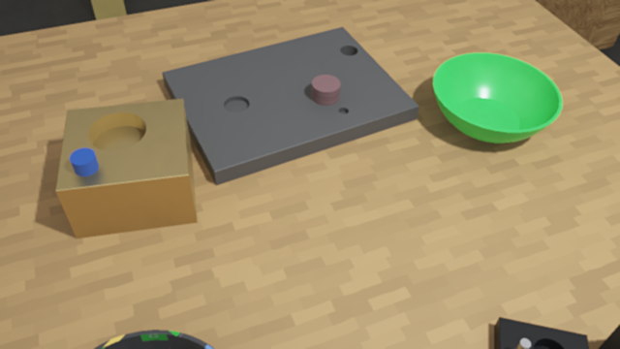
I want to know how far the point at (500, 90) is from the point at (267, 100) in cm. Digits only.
24
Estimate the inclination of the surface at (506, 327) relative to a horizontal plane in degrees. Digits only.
0
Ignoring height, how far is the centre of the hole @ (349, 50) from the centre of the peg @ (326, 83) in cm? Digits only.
9
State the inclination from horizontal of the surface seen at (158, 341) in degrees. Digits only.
88
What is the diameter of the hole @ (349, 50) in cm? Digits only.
2
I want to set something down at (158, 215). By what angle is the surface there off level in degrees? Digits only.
90
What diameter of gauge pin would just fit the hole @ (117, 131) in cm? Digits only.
5
